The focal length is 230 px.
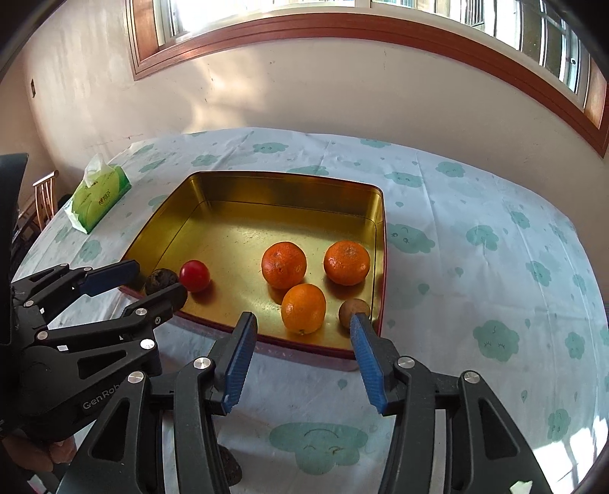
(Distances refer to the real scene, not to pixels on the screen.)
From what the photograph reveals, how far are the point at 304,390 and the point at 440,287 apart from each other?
0.533ft

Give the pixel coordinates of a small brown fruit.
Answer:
(353,308)

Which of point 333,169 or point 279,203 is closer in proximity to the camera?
point 279,203

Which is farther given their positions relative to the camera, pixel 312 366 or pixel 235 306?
pixel 235 306

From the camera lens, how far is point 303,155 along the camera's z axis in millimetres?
374

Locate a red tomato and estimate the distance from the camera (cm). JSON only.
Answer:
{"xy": [194, 276], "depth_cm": 19.9}

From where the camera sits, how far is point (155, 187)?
34.5cm

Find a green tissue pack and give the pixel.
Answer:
[100,198]

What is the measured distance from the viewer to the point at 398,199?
0.964 feet

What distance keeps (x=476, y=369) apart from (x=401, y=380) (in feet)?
0.52

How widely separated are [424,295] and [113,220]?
461 millimetres

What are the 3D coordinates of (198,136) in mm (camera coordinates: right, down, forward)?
(-247, -287, 463)

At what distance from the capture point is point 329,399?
152 mm

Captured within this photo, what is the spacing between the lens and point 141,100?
0.57 metres

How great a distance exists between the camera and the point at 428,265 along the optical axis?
0.22 metres

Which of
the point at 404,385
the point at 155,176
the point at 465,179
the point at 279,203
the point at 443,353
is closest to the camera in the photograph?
the point at 404,385

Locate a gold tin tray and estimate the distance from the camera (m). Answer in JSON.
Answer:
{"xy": [274, 190], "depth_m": 0.269}

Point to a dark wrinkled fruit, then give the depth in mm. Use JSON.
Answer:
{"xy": [162, 281], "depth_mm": 195}

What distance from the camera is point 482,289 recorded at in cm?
20.0

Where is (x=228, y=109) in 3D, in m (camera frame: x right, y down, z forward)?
(-0.216, -0.432, 0.559)

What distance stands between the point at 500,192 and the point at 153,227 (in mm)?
560

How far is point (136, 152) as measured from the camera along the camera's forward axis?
48.2 cm
